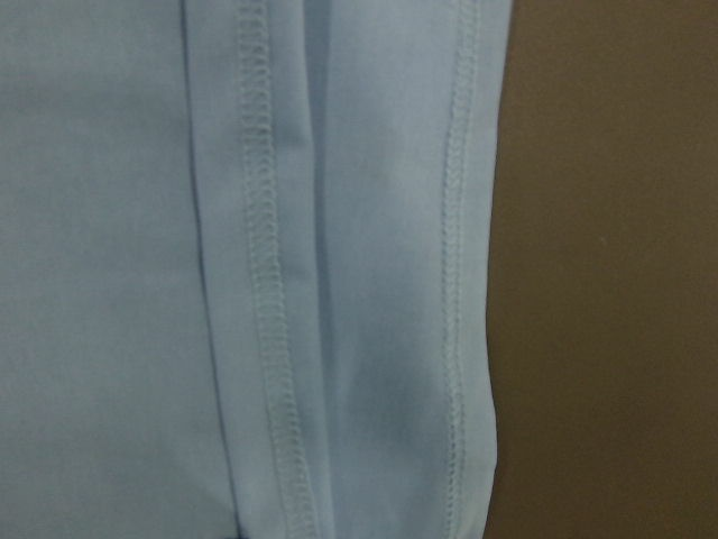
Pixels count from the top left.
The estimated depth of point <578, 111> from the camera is 6.2 inches.
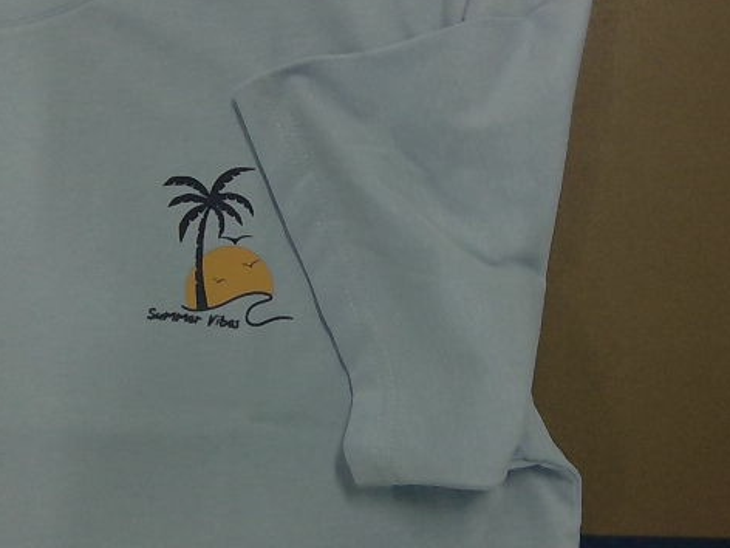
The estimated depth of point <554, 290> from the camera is 11.8 inches.
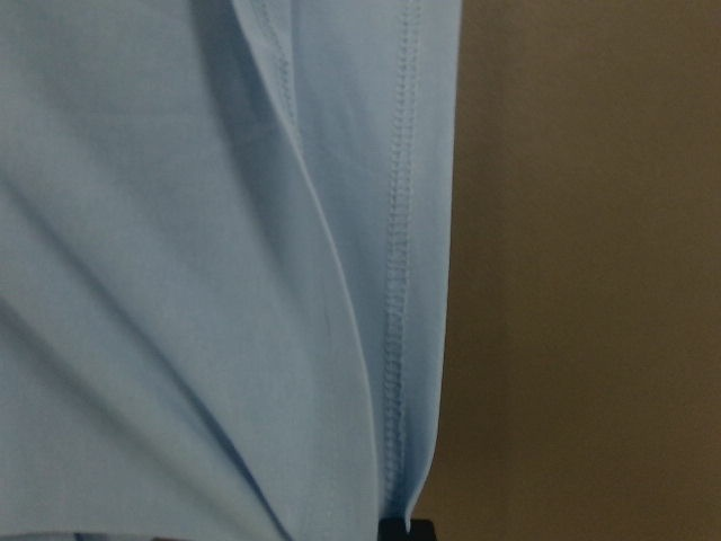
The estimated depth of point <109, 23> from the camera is 6.7 inches.
